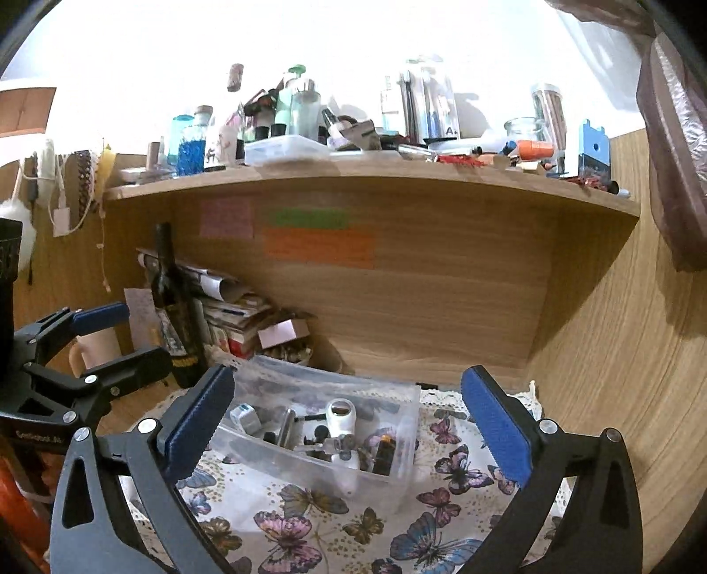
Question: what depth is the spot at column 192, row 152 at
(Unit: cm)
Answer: I'd say 29.5 centimeters.

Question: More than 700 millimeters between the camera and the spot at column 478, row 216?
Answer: No

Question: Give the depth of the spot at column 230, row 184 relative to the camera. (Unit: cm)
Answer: It's roughly 26.7 centimeters from the lens.

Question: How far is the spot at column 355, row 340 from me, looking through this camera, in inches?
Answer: Maybe 20.2 inches.

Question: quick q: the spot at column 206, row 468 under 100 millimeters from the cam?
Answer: No

